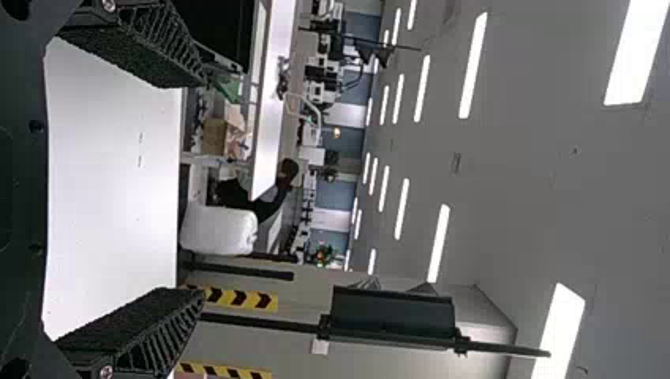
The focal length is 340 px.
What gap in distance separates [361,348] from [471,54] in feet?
11.915

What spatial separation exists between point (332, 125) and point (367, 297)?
395.35 inches

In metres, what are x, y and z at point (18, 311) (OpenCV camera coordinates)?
(-0.099, 0.039, 0.107)

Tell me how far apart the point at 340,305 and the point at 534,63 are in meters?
2.663

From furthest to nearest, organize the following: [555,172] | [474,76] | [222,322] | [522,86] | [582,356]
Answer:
[474,76]
[522,86]
[555,172]
[582,356]
[222,322]

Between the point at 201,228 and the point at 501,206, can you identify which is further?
the point at 501,206

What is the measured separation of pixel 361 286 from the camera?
2.132 metres

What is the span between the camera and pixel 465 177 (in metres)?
4.093

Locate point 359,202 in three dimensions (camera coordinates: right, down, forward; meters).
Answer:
(0.803, 0.496, 11.343)

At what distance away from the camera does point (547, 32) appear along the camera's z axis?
9.363ft

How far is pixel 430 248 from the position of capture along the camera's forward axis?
4.940 meters

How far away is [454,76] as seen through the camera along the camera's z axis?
498.1cm

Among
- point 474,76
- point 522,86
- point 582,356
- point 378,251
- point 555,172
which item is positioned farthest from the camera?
point 378,251

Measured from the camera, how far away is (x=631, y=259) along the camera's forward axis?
5.874ft

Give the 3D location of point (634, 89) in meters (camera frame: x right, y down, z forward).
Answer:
(1.658, -0.548, 1.882)

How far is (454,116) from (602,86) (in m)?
2.597

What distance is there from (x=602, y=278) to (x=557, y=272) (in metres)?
0.389

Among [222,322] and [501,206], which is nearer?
[222,322]

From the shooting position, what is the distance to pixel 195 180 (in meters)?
2.757

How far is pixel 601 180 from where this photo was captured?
6.758 ft

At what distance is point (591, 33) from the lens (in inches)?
92.31

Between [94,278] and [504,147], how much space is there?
11.390ft

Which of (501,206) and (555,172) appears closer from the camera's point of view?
(555,172)
